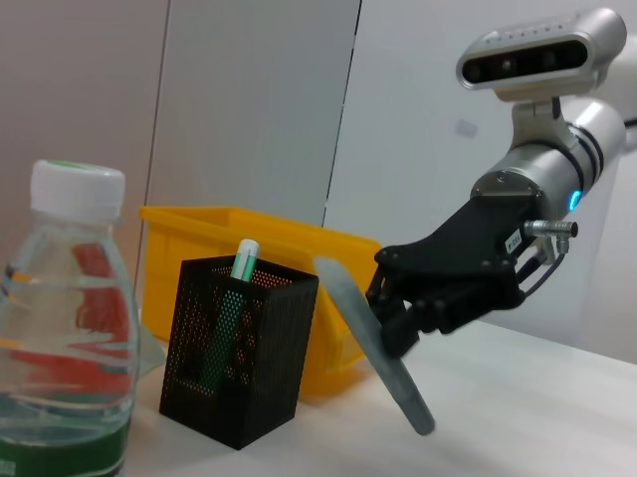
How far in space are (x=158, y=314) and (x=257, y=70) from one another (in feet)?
1.150

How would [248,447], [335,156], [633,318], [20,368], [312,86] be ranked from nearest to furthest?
[20,368], [248,447], [312,86], [335,156], [633,318]

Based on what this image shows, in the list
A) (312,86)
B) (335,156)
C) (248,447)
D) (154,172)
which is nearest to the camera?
(248,447)

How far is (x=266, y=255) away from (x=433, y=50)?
559 millimetres

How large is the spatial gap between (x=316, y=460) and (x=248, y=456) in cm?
4.5

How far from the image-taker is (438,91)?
0.916 metres

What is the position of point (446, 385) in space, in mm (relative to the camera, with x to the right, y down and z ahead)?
(129, 139, 587)

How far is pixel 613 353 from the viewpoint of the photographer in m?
2.557

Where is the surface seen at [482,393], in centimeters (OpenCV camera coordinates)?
(16.2, 14.5, 58.2)

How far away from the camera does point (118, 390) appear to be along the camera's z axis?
8.96 inches

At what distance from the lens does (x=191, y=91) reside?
66.4 centimetres

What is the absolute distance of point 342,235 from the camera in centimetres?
61.0

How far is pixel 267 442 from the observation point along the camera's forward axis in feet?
1.355

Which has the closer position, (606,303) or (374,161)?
(374,161)

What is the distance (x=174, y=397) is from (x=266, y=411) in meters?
0.064

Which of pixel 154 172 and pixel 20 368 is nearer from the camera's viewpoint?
pixel 20 368

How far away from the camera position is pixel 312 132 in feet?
3.005

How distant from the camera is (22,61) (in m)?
0.486

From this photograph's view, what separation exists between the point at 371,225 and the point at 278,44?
0.330 m

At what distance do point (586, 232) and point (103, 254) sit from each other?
766 millimetres

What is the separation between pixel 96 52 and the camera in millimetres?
545

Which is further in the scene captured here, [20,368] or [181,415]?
[181,415]

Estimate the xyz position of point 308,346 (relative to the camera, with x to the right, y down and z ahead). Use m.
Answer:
(-0.003, 0.083, 0.479)
